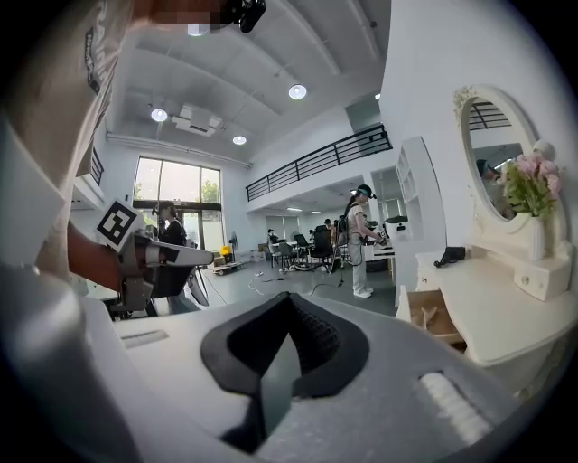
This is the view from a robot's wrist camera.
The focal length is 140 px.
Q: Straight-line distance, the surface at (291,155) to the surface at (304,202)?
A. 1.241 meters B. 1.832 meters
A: B
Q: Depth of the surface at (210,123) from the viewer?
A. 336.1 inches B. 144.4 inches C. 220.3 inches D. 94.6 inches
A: B
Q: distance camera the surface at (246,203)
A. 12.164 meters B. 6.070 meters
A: B
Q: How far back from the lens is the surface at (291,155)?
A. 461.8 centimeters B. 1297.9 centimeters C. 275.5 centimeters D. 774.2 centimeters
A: A
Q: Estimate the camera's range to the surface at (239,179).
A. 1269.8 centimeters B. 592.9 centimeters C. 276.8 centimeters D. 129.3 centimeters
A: B
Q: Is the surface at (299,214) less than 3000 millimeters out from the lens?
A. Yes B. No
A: B
